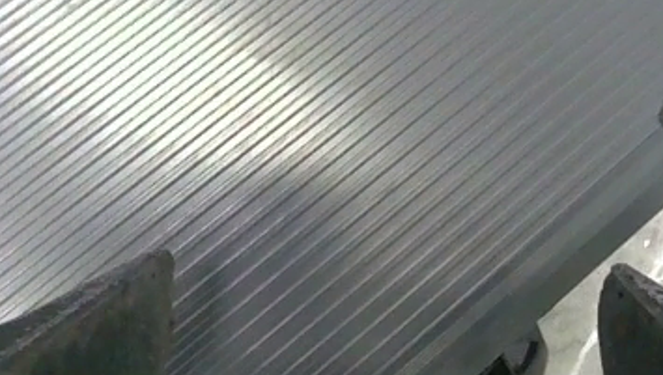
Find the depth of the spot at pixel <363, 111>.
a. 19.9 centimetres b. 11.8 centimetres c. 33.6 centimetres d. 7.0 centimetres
a
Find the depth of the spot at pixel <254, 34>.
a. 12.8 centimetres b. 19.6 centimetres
b
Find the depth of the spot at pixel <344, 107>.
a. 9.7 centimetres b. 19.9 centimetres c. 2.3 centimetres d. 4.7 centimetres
b
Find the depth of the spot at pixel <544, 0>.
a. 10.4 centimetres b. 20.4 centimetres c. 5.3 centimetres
b
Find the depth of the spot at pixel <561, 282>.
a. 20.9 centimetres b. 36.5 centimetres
a
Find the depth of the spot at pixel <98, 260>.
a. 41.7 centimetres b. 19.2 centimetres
b
